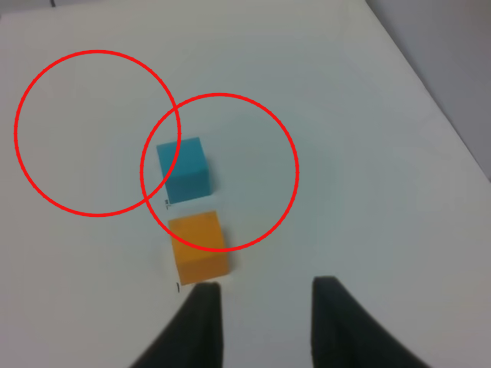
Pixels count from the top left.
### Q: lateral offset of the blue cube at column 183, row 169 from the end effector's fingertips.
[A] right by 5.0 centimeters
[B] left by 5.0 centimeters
[B]

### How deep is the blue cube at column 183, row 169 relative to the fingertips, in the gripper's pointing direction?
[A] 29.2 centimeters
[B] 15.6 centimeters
[A]

